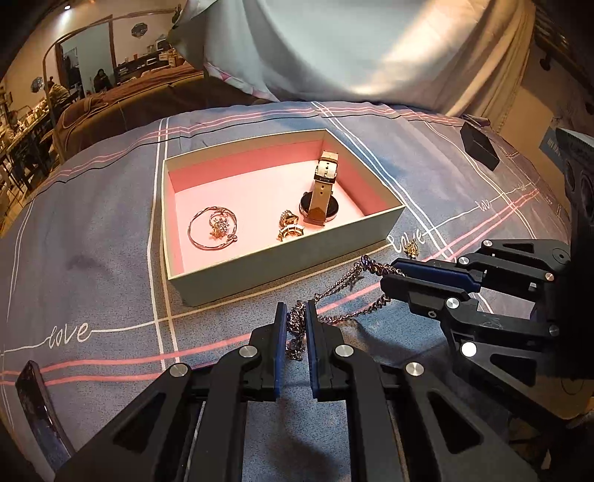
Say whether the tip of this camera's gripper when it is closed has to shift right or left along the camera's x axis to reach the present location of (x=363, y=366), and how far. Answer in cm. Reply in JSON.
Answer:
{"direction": "right", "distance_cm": 2.3}

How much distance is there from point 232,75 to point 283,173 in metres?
0.35

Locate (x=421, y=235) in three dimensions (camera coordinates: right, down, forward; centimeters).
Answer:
(14.8, -1.6, 24.2)

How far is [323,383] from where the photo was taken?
0.07 m

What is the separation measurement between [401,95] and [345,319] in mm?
590

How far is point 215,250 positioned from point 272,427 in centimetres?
15.5

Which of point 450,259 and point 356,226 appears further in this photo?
point 450,259

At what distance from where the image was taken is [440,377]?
0.14 metres

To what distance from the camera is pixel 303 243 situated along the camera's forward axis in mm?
160

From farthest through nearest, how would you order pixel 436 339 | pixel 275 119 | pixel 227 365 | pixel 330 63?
pixel 330 63, pixel 275 119, pixel 436 339, pixel 227 365

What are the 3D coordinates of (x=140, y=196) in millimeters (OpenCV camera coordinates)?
(-192, -65, 227)

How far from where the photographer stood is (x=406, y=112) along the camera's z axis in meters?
0.47

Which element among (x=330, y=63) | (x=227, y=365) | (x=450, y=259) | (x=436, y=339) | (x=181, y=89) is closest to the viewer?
(x=227, y=365)

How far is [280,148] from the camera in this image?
25.4 centimetres

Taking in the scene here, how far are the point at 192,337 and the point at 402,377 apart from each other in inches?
5.87

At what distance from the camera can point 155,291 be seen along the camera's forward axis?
16.8 cm

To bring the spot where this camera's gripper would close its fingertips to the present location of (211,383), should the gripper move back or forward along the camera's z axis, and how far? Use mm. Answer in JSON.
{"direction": "back", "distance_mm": 70}

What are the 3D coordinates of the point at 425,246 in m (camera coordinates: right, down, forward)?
(0.149, -0.004, 0.235)

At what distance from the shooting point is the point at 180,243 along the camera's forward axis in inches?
7.75

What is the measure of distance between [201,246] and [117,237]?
0.11 m

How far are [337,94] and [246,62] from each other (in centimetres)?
22.8

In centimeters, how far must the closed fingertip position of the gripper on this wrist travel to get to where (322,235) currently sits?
5.8

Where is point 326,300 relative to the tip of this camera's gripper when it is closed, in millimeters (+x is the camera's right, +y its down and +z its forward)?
(25, 7, 52)

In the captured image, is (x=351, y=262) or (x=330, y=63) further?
(x=330, y=63)

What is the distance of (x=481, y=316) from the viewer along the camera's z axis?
0.08 metres

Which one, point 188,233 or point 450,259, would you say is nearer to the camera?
point 188,233

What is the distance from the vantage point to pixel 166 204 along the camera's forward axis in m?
0.17
